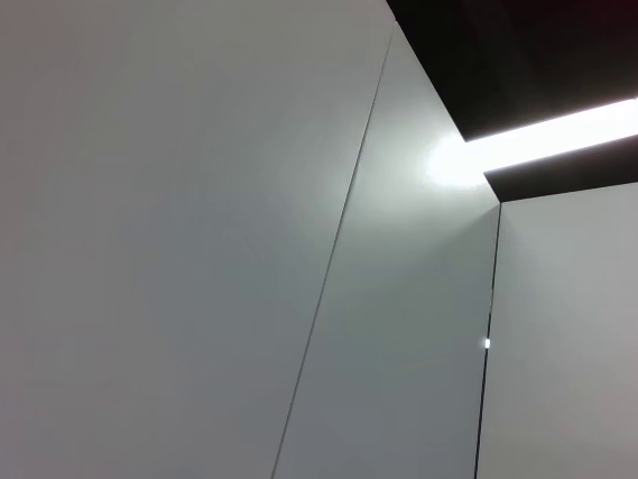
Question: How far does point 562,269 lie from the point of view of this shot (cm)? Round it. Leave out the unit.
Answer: 109

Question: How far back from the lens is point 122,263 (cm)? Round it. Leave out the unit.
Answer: 48

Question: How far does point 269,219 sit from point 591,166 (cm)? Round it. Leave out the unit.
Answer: 264

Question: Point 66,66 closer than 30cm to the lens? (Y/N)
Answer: N

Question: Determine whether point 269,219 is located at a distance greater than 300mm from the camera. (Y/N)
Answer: Y

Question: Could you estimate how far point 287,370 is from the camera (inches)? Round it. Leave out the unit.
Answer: 24

